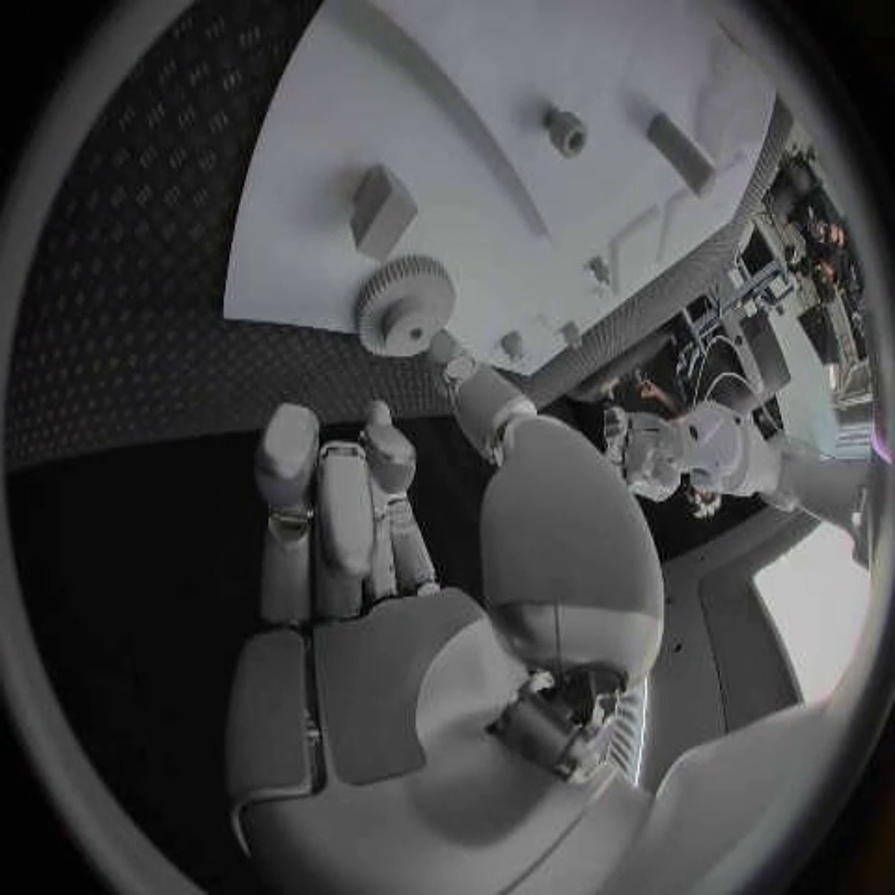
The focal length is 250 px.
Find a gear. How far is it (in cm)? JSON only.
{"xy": [396, 304], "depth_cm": 12.5}
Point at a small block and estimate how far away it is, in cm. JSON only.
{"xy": [381, 207], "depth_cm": 6.6}
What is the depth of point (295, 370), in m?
0.154
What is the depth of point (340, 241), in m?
0.094
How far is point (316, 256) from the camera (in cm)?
9.5
